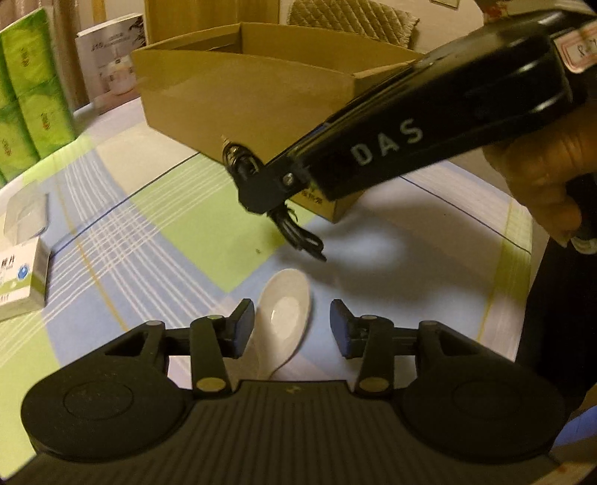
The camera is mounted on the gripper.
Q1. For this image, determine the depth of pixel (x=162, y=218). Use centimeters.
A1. 24.4 cm.

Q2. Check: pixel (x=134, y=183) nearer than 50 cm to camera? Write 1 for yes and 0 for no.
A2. 1

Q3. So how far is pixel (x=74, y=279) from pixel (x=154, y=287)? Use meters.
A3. 0.089 m.

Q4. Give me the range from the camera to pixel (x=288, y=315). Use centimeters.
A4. 17.6 cm.

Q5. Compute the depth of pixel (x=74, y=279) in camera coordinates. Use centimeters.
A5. 19.2 cm.

